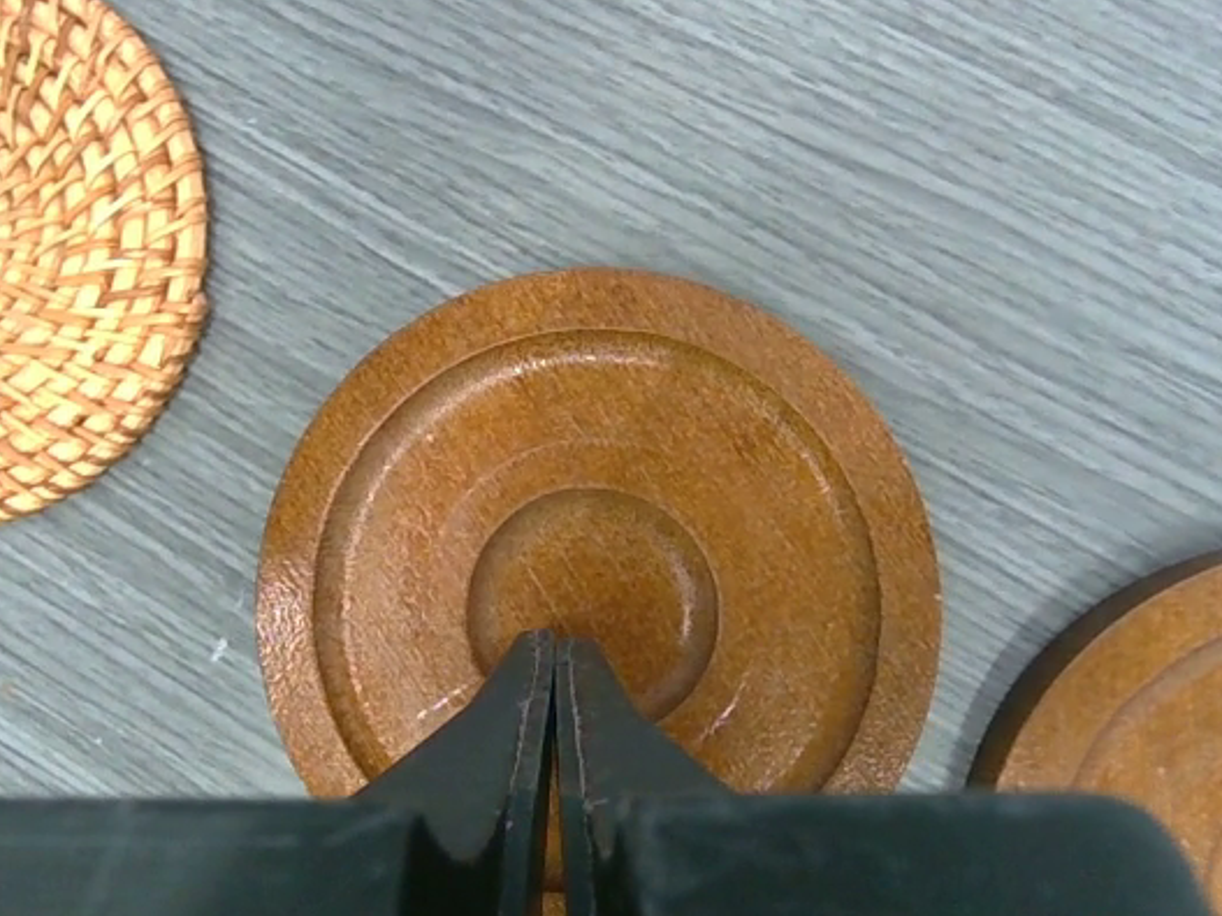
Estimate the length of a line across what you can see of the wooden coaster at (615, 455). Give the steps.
Physical size ~ 10.6 cm
Opposite edges: (264, 533), (925, 528)
Size in pixels = sqrt((925 - 264)**2 + (533 - 528)**2) = 661 px
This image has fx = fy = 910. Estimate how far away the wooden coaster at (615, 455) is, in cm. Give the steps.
Distance from the camera = focal length * physical size / size in pixels = 910 * 10.6 / 661 = 14.6 cm
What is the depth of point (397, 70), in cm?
16.0
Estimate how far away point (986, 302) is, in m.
0.150
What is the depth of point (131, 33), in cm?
15.9
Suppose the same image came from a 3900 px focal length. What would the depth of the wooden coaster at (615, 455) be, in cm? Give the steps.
Distance from the camera = focal length * physical size / size in pixels = 3900 * 10.6 / 661 = 62.5 cm
